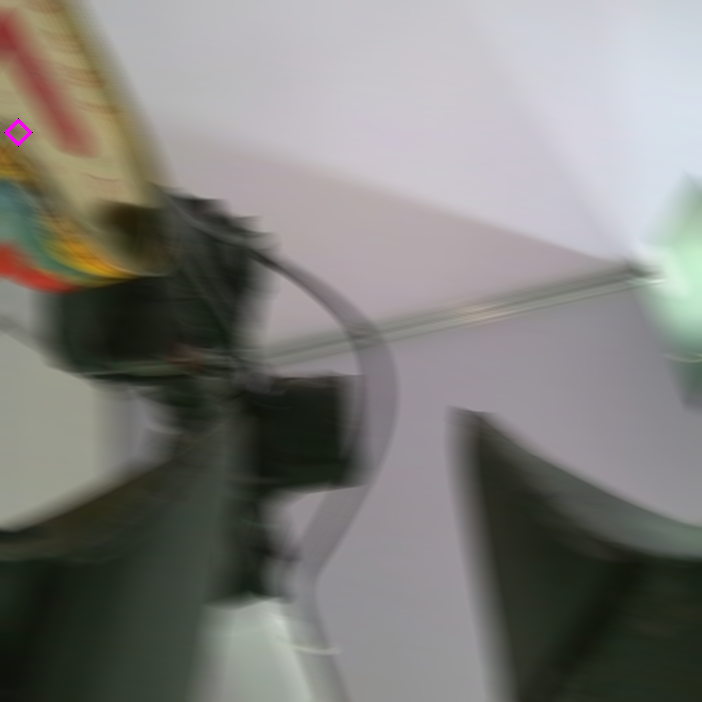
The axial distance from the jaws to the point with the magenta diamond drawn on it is 8.0 centimeters.
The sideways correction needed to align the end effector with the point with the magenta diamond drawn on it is 10.0 centimeters to the left.
